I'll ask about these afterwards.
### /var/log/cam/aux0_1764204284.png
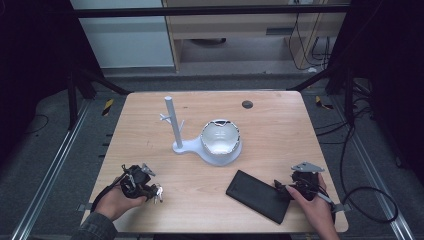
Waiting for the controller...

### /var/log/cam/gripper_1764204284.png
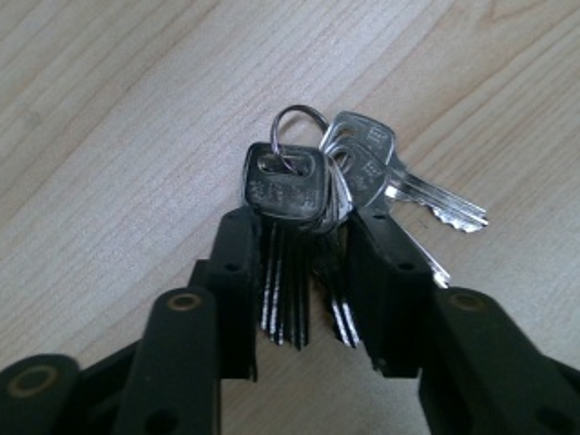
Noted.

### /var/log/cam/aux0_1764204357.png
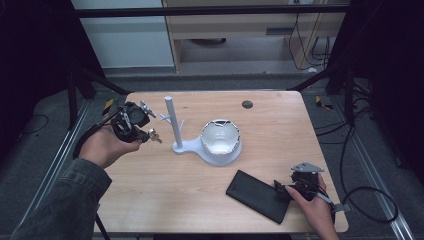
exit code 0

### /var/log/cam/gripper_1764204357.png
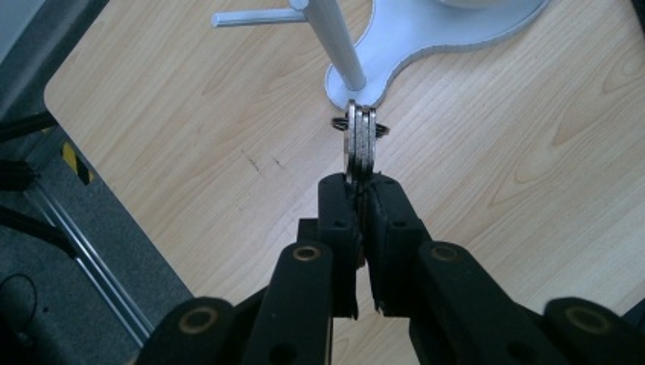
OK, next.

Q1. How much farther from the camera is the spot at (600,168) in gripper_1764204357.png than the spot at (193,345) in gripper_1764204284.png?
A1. 0.207 m.

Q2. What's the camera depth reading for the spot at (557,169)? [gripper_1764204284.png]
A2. About 0.115 m.

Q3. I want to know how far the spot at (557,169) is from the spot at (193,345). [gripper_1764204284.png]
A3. About 0.110 m.

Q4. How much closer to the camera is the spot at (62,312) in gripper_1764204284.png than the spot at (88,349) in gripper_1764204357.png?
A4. 1.040 m.

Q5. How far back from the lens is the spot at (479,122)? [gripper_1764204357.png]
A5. About 0.290 m.

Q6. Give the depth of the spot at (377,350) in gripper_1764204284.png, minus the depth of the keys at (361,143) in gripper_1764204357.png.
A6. -0.024 m.

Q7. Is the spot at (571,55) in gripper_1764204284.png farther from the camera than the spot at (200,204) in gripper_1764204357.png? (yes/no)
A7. No.

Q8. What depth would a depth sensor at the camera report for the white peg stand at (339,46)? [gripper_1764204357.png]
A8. About 0.223 m.

